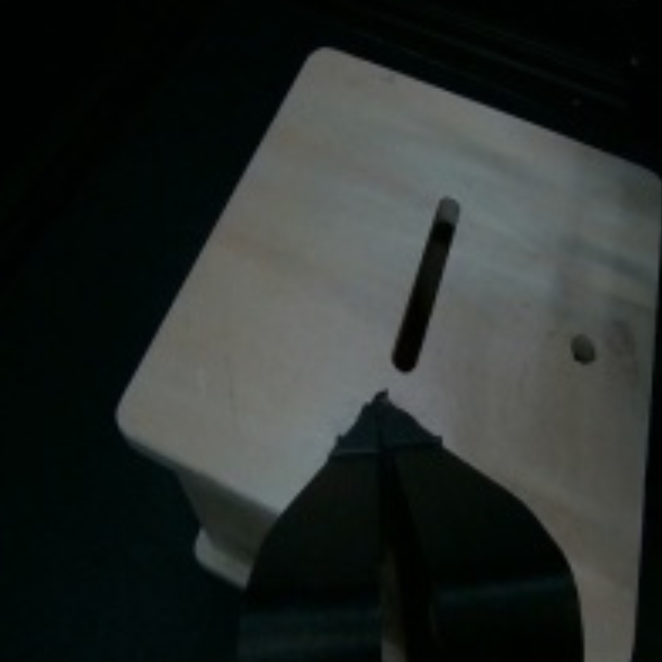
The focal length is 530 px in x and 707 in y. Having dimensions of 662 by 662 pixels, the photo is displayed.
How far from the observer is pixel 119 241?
0.315m

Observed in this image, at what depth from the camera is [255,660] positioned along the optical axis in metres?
0.069

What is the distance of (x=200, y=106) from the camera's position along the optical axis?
0.361 meters

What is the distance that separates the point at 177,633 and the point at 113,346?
0.389 ft

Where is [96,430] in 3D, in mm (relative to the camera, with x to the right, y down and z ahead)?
(-116, 37, 269)

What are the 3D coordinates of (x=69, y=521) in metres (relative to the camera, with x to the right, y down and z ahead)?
(-0.121, 0.067, 0.251)

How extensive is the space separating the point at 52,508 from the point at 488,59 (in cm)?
36.0

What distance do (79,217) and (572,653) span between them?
1.051 ft

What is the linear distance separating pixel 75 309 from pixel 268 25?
0.211 m

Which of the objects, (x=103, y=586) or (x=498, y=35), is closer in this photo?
(x=103, y=586)

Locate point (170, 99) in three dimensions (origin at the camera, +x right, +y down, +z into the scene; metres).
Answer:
(-0.105, -0.114, 0.363)

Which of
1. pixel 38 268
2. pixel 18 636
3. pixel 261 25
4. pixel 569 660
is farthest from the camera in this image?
pixel 261 25

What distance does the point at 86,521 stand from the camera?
0.824 ft

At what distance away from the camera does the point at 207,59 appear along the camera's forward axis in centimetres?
38.1

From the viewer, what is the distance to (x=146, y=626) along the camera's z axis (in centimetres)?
23.3

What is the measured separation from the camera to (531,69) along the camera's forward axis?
0.392m

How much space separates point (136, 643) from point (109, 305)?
13.6 cm

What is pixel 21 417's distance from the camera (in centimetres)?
27.1

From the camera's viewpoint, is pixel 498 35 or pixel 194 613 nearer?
pixel 194 613

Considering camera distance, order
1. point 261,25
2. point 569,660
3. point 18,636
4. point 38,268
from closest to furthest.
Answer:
point 569,660
point 18,636
point 38,268
point 261,25

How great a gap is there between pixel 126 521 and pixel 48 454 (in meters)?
0.048

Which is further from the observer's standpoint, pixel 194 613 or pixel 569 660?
pixel 194 613

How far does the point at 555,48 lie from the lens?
15.75 inches
